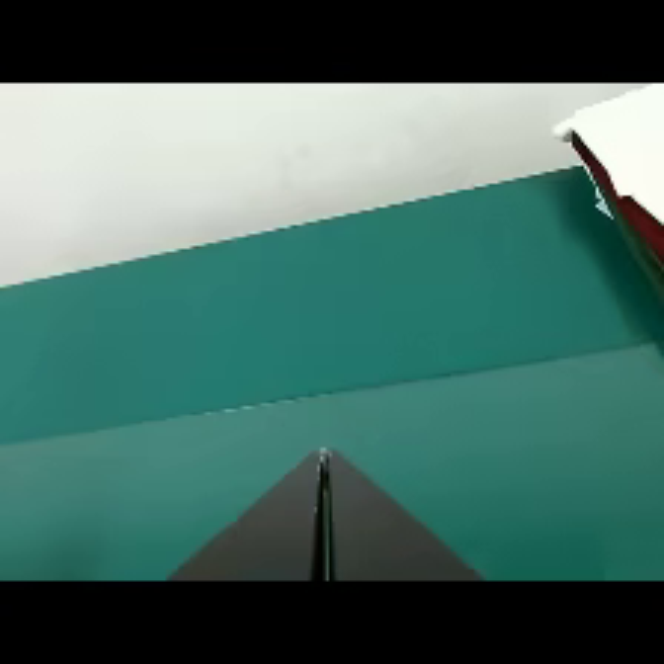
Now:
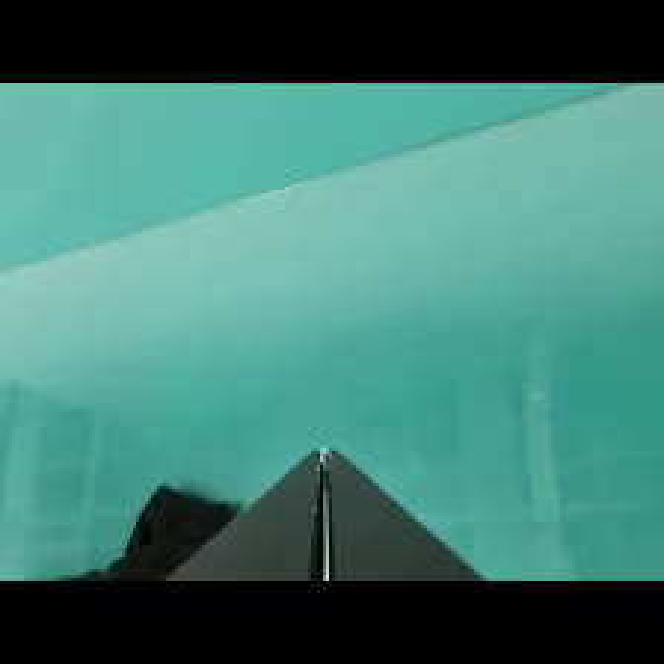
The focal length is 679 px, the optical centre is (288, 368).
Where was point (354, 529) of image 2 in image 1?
on the gripper
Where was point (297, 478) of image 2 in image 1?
on the gripper
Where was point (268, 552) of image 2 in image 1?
on the gripper
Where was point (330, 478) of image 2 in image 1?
on the gripper
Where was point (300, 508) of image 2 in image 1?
on the gripper
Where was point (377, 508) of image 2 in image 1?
on the gripper
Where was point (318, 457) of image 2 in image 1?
on the gripper
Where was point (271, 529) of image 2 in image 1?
on the gripper
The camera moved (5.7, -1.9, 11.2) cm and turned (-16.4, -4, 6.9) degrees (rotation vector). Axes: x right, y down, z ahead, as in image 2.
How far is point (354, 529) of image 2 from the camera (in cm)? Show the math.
Same point in image 1: it moves with the camera, so can't triangulate
Depth by eye ≈ 12.0 cm
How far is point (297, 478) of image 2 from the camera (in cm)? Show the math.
Same point in image 1: it moves with the camera, so can't triangulate
Depth by eye ≈ 14.6 cm
